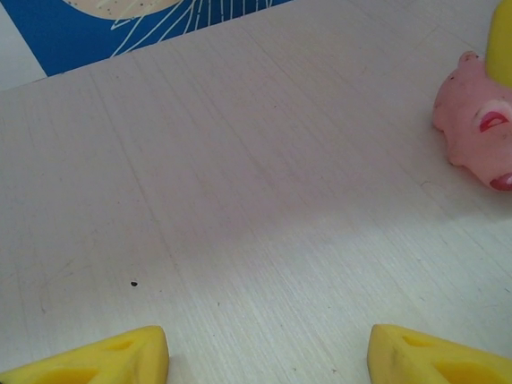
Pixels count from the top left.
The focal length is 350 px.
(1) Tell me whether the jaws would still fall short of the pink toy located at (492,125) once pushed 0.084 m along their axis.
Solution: No.
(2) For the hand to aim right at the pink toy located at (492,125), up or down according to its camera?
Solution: Up.
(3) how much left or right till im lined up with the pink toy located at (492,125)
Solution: 0.071 m to the right.
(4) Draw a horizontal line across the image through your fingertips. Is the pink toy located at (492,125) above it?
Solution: Yes.
